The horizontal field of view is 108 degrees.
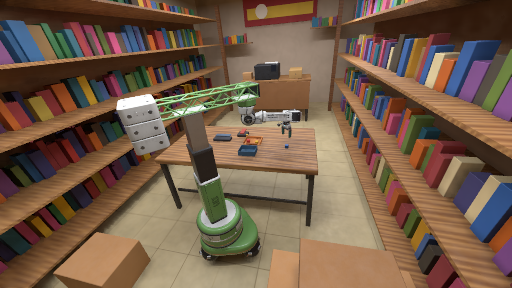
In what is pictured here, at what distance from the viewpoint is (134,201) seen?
103.03 inches

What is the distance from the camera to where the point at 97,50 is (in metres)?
2.377

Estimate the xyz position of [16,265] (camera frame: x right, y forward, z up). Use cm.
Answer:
(-217.1, 171.4, -110.1)

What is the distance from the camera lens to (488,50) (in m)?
1.049

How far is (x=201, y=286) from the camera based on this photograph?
163.0 cm

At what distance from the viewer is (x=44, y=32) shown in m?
1.930

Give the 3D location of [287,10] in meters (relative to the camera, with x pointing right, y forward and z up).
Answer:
(0.805, 4.832, 3.412)

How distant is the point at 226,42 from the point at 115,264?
17.227ft

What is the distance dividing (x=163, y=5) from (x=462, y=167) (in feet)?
14.797

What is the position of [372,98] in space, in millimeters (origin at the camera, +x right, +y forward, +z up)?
(1601, 2598, 625)

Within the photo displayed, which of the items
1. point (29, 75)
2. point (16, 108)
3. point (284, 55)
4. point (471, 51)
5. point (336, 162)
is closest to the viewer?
point (471, 51)

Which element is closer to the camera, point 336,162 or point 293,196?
point 293,196

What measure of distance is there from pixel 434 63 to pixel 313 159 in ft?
3.691

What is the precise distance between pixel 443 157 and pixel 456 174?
0.381 ft

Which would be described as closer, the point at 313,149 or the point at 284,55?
the point at 313,149

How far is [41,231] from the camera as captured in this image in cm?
190.6

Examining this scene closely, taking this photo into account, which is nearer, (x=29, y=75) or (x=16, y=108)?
(x=16, y=108)

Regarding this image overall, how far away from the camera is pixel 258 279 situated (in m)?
1.642

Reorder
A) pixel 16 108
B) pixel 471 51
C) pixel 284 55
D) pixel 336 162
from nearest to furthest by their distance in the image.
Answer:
pixel 471 51 < pixel 16 108 < pixel 336 162 < pixel 284 55

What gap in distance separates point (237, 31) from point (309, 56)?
216.7cm

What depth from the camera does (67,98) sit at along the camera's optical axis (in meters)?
2.116

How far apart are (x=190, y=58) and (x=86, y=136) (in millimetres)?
2968

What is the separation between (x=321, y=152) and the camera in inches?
130.98
